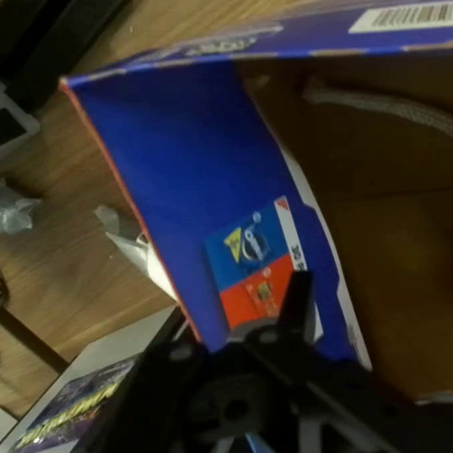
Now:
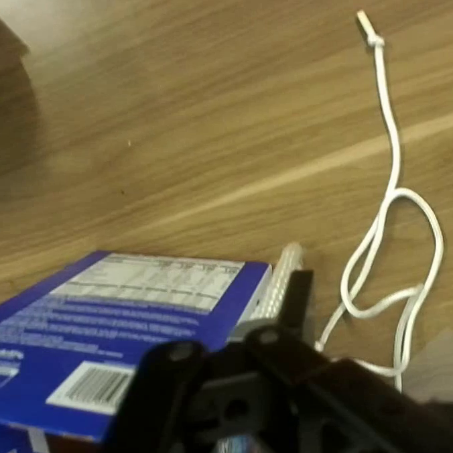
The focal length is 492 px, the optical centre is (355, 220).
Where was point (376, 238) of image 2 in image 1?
out of view
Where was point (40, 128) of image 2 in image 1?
out of view
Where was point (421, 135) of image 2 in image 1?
out of view
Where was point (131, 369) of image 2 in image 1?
[443, 4]
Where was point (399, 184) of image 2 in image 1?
out of view
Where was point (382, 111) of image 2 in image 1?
out of view
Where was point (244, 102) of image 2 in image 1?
out of view
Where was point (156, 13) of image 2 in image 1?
out of view
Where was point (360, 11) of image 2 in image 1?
out of view
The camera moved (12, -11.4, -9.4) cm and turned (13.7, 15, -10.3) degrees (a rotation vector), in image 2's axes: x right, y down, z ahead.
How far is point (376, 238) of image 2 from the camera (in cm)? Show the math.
In image 1: out of view, so can't triangulate
Depth by eye ≈ 43.2 cm
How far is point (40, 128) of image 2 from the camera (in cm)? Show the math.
In image 1: out of view, so can't triangulate
Depth by eye ≈ 42.6 cm
